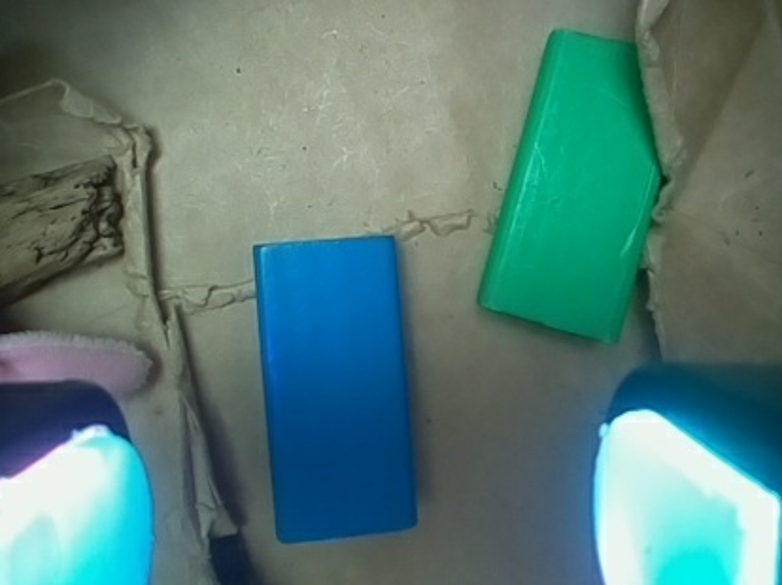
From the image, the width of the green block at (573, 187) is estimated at 1 in.
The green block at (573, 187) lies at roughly 5 in from the camera.
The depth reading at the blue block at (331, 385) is 5 in.
